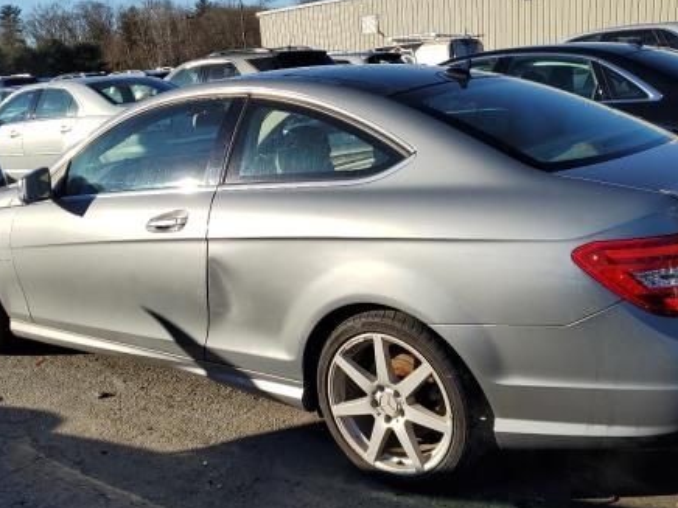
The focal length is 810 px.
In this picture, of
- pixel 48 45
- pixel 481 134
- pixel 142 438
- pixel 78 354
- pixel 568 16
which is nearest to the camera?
pixel 481 134

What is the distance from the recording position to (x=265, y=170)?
3.39 m

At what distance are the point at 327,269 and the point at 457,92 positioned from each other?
0.98 m

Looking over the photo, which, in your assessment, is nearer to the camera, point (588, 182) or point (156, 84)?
point (588, 182)

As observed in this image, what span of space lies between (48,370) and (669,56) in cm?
543

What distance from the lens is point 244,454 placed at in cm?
347

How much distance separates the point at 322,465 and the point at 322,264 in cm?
89

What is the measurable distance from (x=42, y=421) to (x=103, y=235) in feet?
3.17

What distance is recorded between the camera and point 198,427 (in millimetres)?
3760

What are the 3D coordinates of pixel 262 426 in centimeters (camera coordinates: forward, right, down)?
(374, -36, 80)

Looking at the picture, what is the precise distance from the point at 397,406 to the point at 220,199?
3.74 feet

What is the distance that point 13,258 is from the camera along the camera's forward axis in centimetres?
438

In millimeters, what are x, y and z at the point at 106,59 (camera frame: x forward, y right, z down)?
(64182, -17935, -14970)

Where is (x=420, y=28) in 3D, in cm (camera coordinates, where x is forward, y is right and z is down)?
(3810, 378, -1040)

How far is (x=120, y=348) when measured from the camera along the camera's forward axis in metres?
3.98

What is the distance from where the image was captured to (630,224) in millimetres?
2449

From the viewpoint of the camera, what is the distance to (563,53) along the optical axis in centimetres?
719

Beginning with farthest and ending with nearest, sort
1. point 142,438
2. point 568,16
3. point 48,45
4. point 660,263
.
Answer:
1. point 48,45
2. point 568,16
3. point 142,438
4. point 660,263

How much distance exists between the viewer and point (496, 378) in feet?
8.72

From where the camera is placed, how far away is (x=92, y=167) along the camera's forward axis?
4.11 metres

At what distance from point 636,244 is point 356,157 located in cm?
113

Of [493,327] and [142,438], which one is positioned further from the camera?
[142,438]
